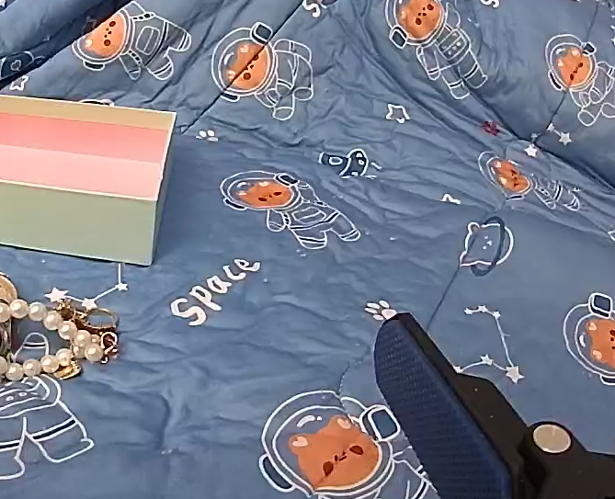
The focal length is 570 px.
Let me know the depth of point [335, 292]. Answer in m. Roughly 0.368 m.
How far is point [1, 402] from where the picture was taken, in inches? Maybe 9.1 in.
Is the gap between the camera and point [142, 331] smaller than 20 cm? no
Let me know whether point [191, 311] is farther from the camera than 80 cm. no
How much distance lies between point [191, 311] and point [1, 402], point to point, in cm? My estimate is 12.5 cm.
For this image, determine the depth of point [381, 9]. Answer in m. Around 0.560 m.
